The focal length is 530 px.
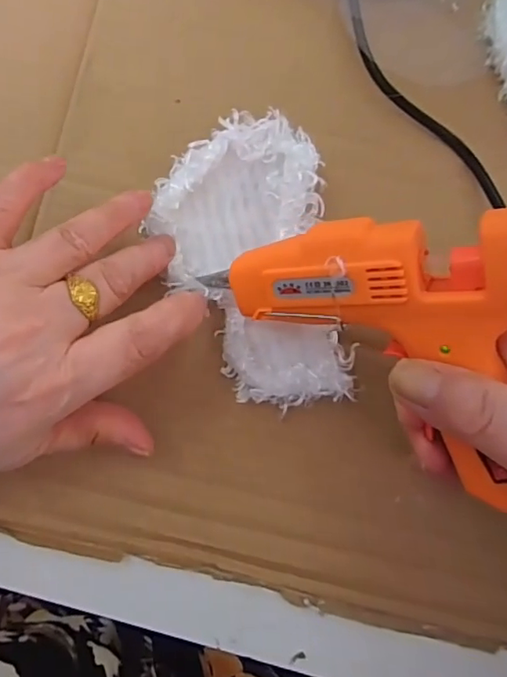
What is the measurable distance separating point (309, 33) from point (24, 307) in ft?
0.637

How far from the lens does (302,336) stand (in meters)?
0.252

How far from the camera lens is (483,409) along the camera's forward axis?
187 millimetres

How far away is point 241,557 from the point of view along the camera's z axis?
0.825ft

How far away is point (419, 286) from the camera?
19.1cm

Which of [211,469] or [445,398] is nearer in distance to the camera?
[445,398]

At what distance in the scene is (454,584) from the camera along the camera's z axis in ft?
0.887

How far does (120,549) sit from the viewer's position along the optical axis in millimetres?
241

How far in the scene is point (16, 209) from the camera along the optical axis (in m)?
0.186

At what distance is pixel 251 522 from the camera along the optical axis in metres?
0.252

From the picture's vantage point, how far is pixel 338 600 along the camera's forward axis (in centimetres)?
26.0

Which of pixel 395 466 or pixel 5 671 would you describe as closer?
pixel 5 671

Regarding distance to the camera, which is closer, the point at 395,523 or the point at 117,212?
the point at 117,212

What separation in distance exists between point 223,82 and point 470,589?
262mm

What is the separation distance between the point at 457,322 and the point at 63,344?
5.34 inches

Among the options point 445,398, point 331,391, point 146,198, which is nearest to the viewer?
point 445,398

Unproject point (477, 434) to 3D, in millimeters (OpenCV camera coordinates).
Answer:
(69, 28, 189)

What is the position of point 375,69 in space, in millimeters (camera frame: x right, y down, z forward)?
(58, -135, 262)

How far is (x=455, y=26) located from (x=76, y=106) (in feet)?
0.645

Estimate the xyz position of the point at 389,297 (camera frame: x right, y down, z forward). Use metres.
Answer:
(0.045, -0.016, 0.195)

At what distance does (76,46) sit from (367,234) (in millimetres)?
177

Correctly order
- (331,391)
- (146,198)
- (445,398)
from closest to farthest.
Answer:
(445,398) < (146,198) < (331,391)

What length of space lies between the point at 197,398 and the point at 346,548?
0.094 metres
